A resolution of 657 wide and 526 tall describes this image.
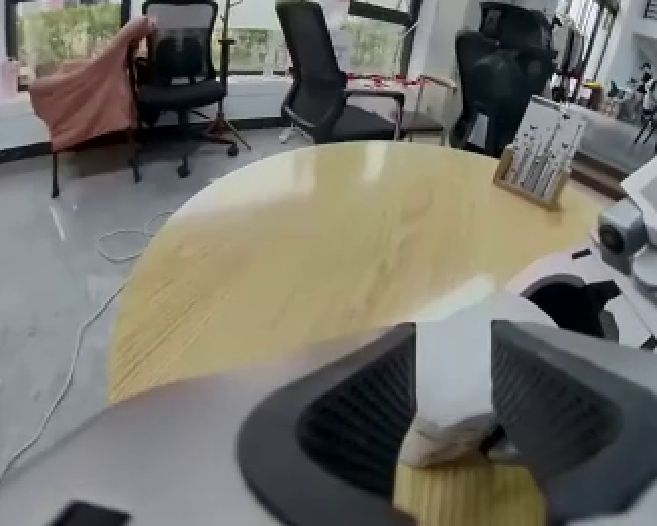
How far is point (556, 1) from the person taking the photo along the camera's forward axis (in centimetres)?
238.8

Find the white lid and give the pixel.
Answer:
[455, 373]

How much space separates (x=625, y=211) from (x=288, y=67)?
292.5cm

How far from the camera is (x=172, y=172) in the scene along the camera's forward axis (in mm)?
1862

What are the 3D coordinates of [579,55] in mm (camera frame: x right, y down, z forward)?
(3747, -3137, 2855)

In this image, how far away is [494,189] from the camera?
381mm

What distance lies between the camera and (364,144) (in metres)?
0.473

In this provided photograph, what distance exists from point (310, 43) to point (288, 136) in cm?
128.3

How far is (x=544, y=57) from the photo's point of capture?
0.767 metres

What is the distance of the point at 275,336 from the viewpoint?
0.232m

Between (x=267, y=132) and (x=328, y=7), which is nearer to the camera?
(x=328, y=7)

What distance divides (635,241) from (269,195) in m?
0.341

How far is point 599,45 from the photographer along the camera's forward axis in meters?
3.162

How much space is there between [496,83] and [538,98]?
0.983 m

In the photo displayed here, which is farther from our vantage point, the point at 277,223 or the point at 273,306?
the point at 277,223

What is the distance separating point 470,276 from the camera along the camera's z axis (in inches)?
10.51

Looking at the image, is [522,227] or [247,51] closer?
[522,227]

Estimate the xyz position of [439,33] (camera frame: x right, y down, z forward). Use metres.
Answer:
(0.938, -2.201, 2.247)
